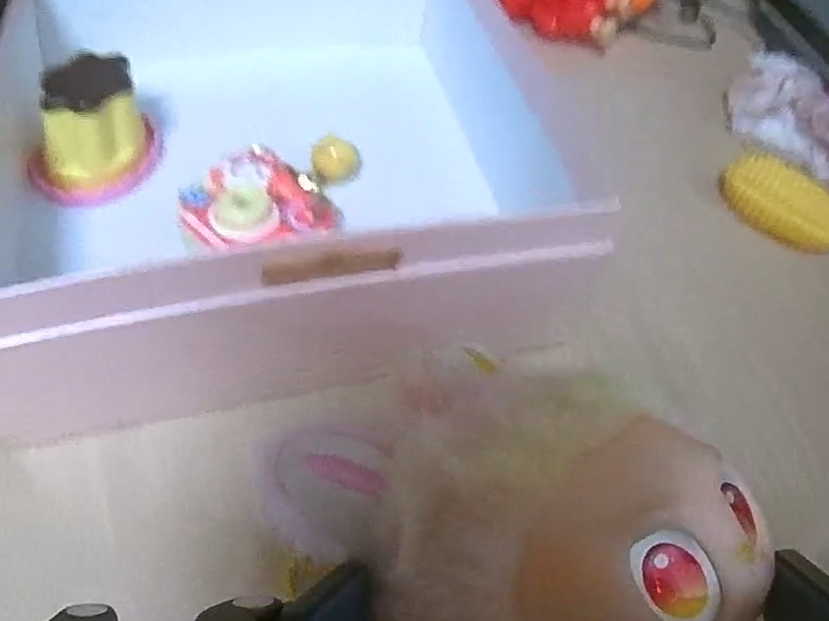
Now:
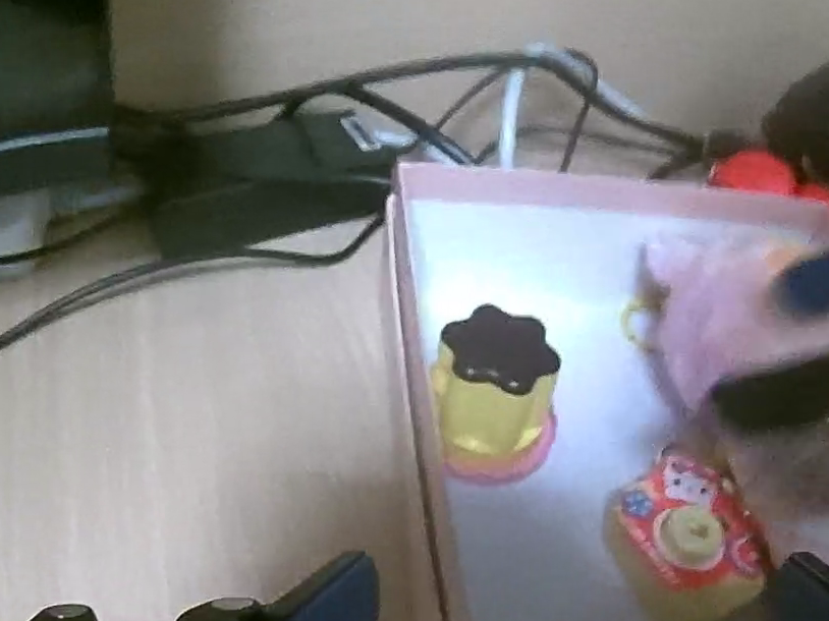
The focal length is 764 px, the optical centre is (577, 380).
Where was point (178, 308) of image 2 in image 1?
out of view
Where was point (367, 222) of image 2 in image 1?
hidden
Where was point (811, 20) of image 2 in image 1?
out of view
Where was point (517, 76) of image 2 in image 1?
out of view
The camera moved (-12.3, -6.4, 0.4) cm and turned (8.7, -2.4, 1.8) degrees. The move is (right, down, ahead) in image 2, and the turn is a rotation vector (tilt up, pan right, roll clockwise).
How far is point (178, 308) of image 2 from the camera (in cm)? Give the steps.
Match in image 1: out of view, so can't triangulate
Depth ~ 28.5 cm
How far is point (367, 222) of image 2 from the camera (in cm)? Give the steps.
Match in image 1: hidden, so can't triangulate
Depth ~ 34.7 cm
